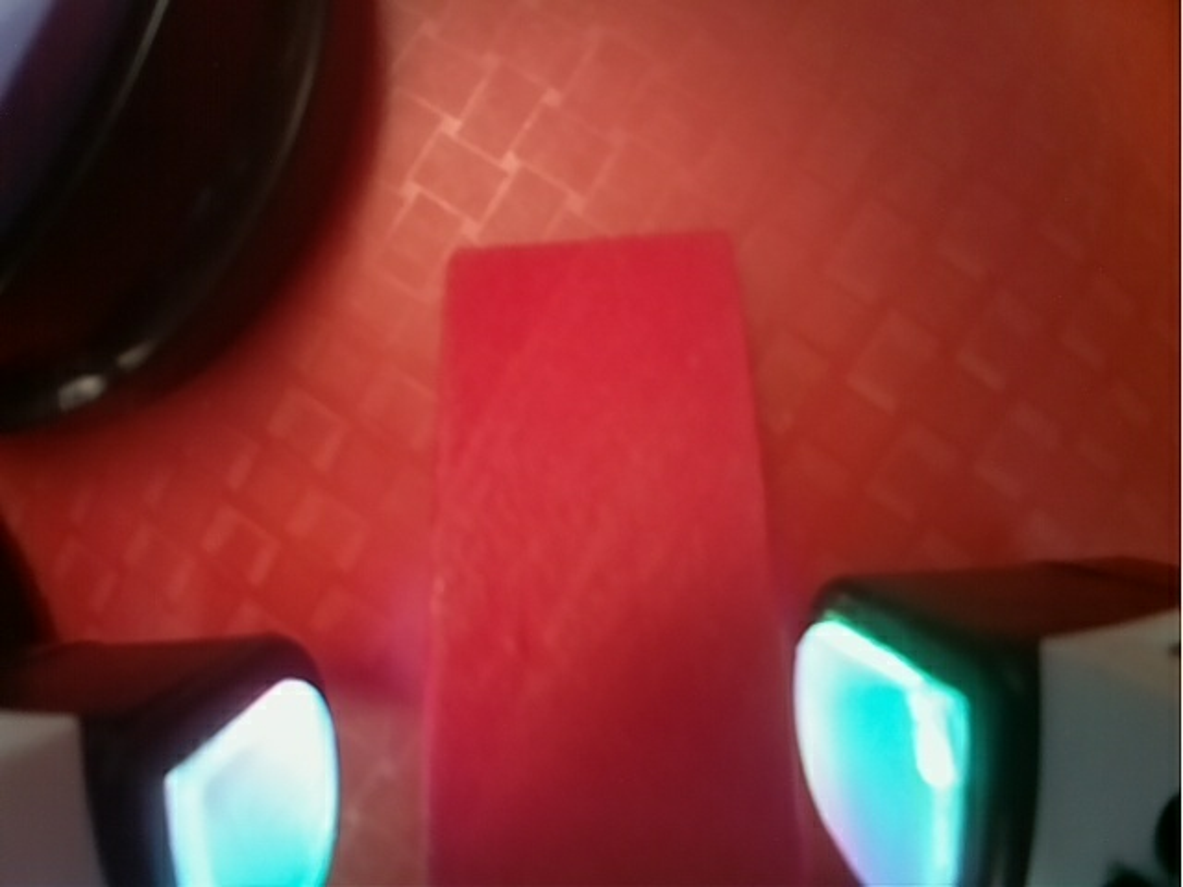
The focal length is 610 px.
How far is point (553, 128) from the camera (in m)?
0.065
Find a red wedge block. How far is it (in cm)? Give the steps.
Position in the image: (610, 697)
Endpoints: (440, 567), (767, 558)
Span in the image = √((767 − 440)² + (567 − 558)²) = 327 px
Real span ≈ 2.8 cm
Distance from the camera = focal length × real span ÷ span in the image = 610 × 2.8 ÷ 327 = 5.2 cm
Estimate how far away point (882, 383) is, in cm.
6.1
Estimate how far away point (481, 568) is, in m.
0.053
